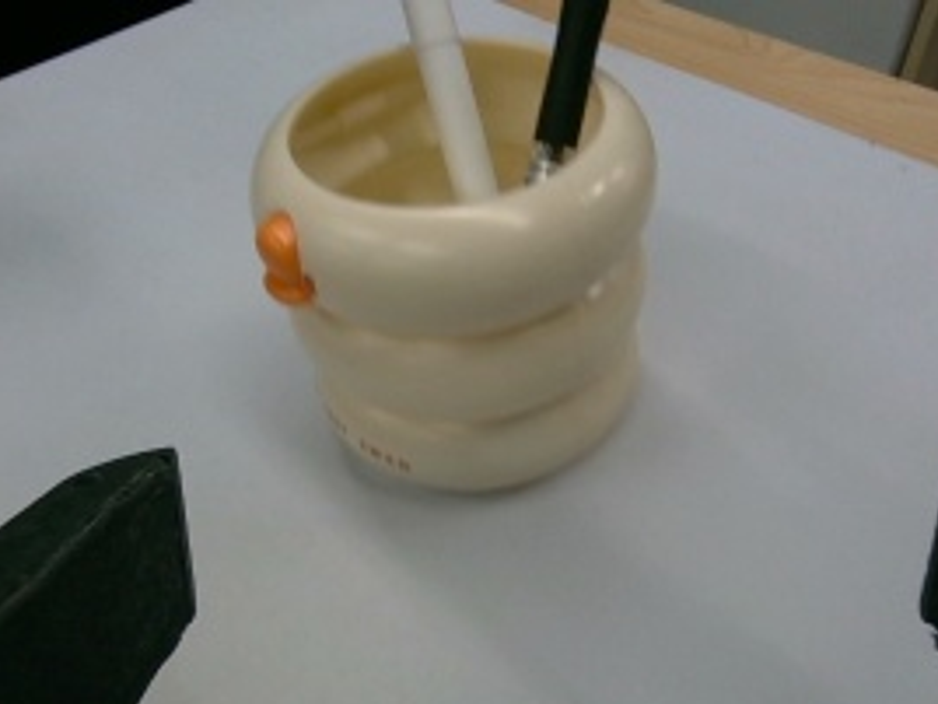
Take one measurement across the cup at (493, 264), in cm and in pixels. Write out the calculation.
True span ~ 9.6 cm
Opposite edges: (267, 264), (645, 264)
Apparent span = 645 - 267 = 378 px
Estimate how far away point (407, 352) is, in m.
0.183
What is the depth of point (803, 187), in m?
0.316
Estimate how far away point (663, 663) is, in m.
0.196
